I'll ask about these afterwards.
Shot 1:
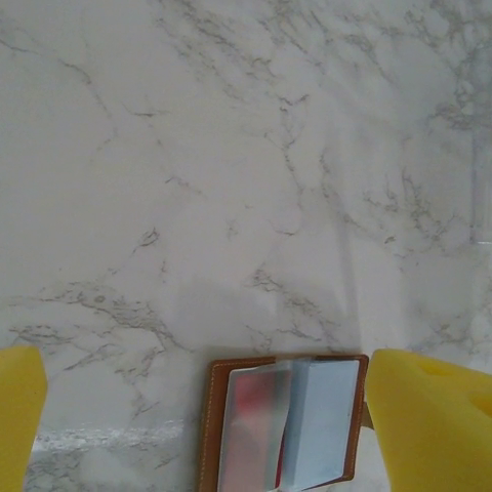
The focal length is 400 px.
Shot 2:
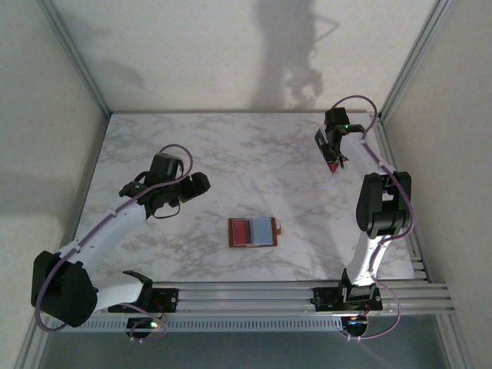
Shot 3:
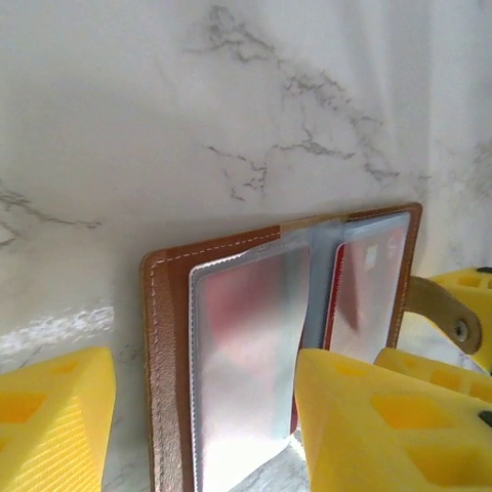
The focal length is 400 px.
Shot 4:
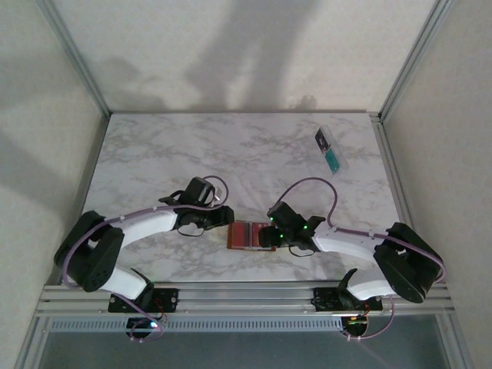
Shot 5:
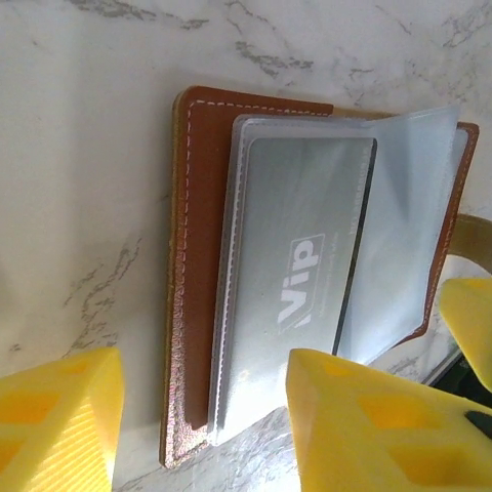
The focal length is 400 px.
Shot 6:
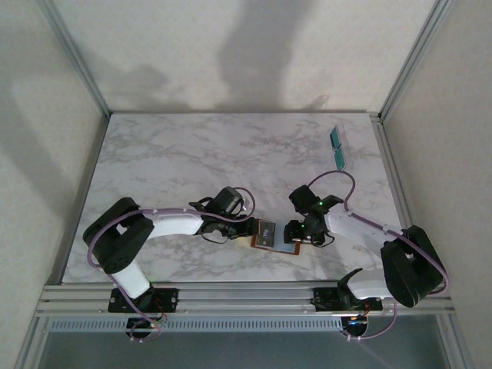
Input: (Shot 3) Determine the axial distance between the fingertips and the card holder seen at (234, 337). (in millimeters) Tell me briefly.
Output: Looks like 34 mm.
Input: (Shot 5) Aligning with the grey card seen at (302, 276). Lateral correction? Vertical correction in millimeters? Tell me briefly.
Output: You'd go 28 mm to the right and 7 mm up.
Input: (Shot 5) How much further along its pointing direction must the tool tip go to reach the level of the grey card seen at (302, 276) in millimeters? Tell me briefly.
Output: 29 mm from the fingertips.
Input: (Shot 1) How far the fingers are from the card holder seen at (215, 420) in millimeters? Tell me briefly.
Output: About 181 mm.
